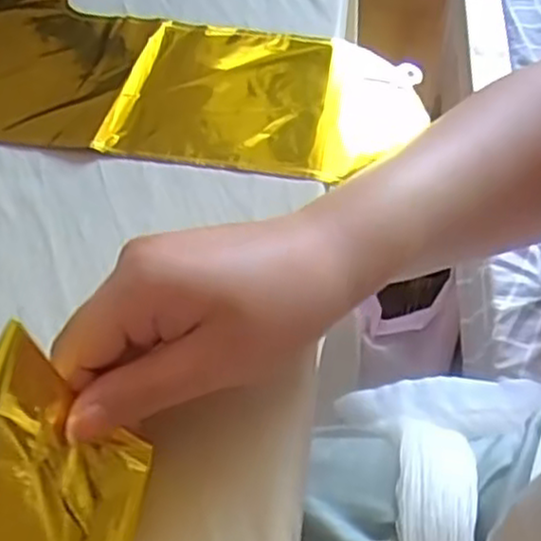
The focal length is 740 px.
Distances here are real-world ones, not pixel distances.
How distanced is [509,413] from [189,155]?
0.369 metres

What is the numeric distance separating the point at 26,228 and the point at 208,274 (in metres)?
0.153

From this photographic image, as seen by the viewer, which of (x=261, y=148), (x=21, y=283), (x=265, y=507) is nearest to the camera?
(x=265, y=507)

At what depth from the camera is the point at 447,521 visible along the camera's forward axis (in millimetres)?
481

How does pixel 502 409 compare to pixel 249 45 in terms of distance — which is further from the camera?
pixel 502 409

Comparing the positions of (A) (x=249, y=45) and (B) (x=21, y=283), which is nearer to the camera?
(B) (x=21, y=283)

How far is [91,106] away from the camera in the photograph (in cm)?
43.9

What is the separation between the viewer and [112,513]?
0.913 feet

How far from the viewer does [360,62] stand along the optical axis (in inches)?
18.22

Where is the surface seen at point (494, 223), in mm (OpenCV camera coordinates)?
(113, -25, 378)

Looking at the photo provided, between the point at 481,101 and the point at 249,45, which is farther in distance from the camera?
the point at 249,45

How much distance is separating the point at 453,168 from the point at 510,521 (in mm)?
203

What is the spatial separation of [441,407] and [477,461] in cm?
11.2

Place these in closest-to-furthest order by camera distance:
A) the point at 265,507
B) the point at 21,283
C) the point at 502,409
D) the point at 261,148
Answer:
the point at 265,507
the point at 21,283
the point at 261,148
the point at 502,409

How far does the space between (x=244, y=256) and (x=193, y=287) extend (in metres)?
0.027

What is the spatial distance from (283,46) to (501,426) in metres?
0.354

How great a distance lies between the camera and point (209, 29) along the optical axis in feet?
1.551

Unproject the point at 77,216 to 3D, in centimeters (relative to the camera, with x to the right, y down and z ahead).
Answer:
(-10.2, -2.9, 39.0)

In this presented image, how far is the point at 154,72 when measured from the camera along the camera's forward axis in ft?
1.485

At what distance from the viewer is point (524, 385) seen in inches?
25.93

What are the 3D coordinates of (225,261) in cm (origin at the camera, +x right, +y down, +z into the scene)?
(-1.7, -0.4, 28.8)

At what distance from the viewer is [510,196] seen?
375mm

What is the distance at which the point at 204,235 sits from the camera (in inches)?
11.80
